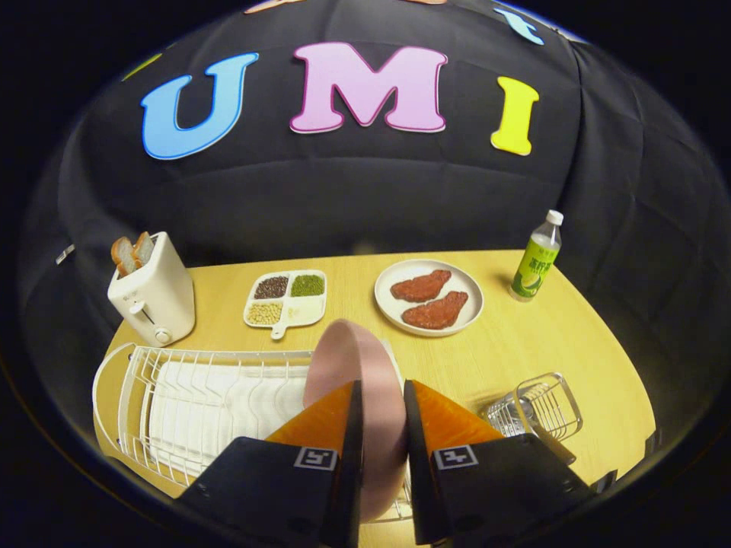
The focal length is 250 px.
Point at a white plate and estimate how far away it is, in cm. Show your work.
Position in the image: (415, 267)
Edge pixels: (375, 298), (483, 298)
Span in the image = 483 - 375 = 108 px
Real span ≈ 19.4 cm
Depth = focal length · real span / span in the image = 250 · 19.4 / 108 = 44.9 cm
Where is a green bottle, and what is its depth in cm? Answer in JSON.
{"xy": [544, 240], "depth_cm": 36.9}
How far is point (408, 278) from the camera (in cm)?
47.8
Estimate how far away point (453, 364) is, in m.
0.34
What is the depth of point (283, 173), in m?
0.43
